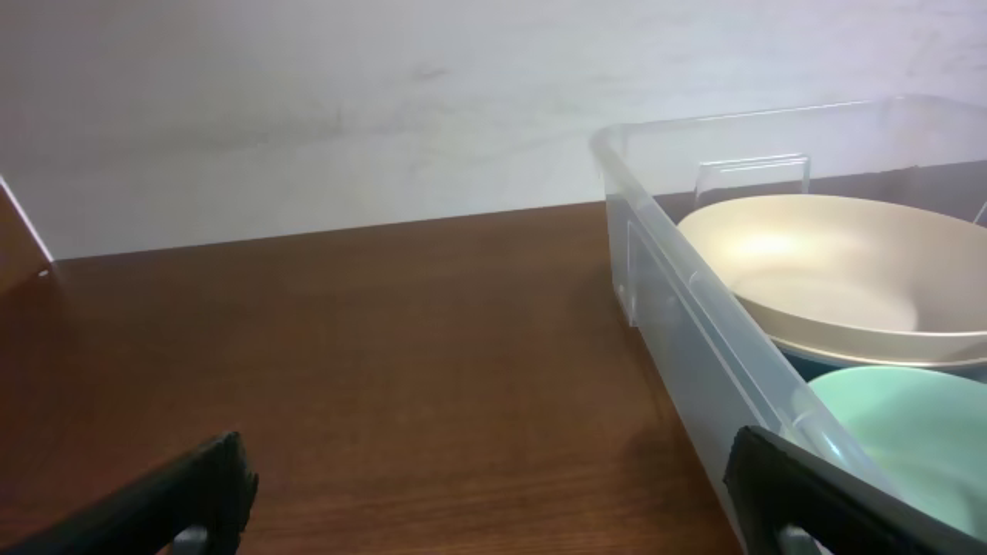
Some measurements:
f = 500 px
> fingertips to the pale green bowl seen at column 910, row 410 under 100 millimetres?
no
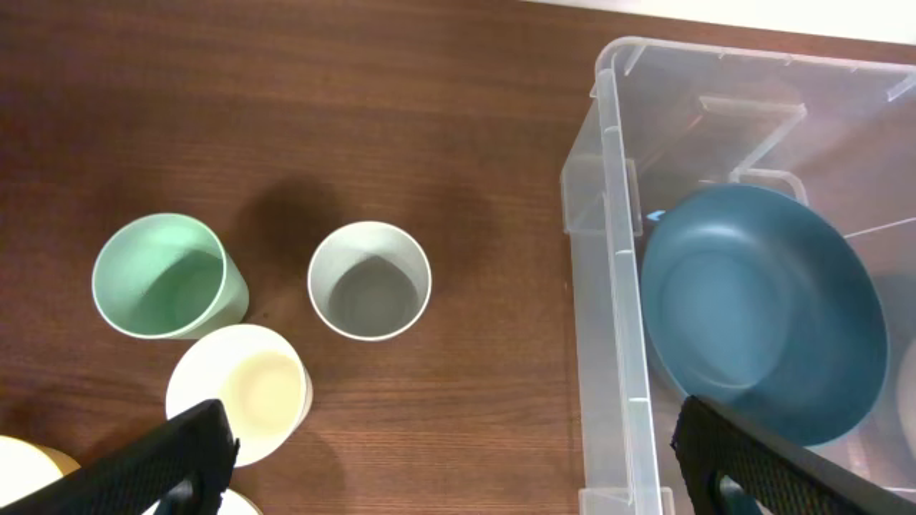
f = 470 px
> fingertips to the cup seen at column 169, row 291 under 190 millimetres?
no
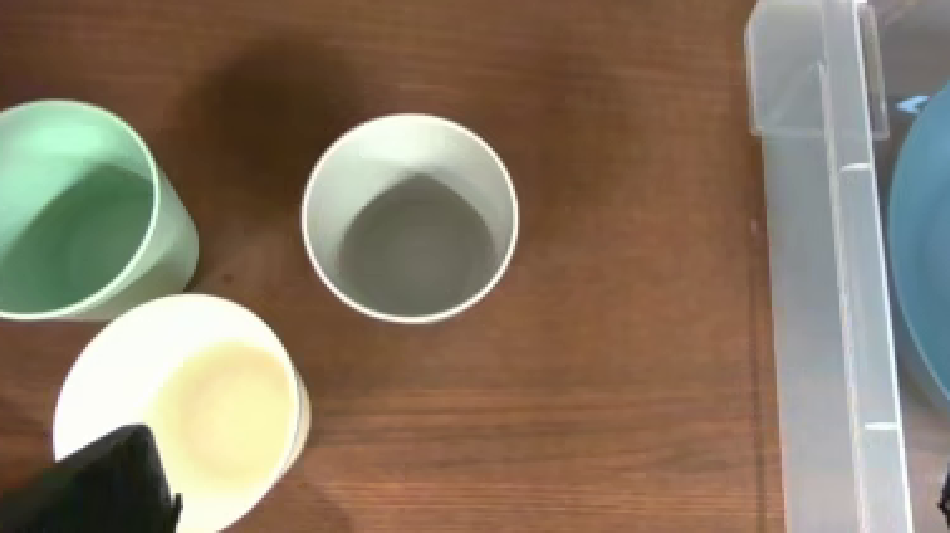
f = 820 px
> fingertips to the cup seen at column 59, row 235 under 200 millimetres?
no
